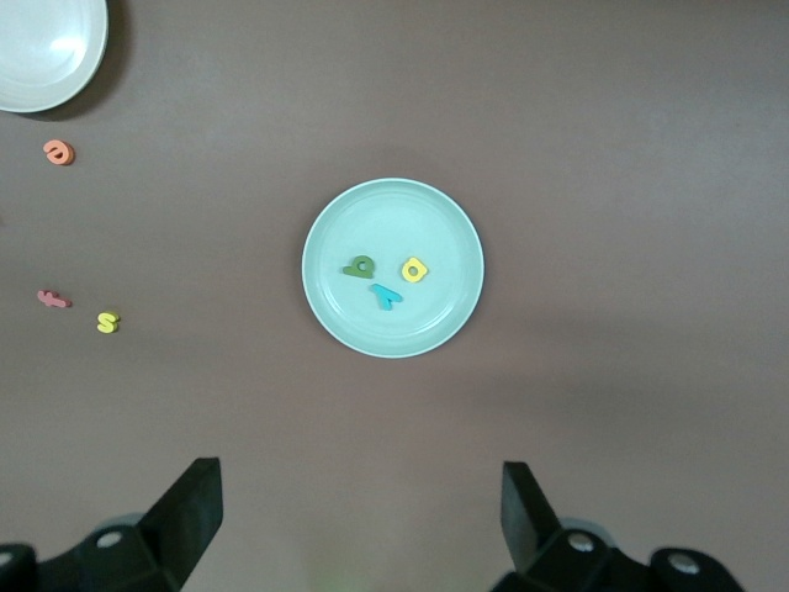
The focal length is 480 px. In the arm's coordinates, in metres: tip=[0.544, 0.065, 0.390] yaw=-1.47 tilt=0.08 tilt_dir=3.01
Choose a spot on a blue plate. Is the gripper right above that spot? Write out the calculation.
Blue plate: at (390, 305)
Where the gripper would land: (390, 284)
Error right in the image: about -0.001 m
Error up in the image: about -0.023 m
Image right, in the arm's axes = (cos(yaw), sin(yaw)) = (cos(-1.47), sin(-1.47)) = (0.101, -0.995)
Image up, in the arm's axes = (-sin(yaw), cos(yaw)) = (0.995, 0.101)
Move = error right * image right + error up * image up = -0.001 * (0.101, -0.995) + (-0.023) * (0.995, 0.101) = (-0.023, -0.001) m
Target = tip + move = (0.544, 0.065) + (-0.023, -0.001) = (0.521, 0.064) m
Distance to move = sqrt((-0.023)^2 + (-0.001)^2) = 0.023 m
Lined up (within 0.02 m)? 0.023 >= 0.02, so no
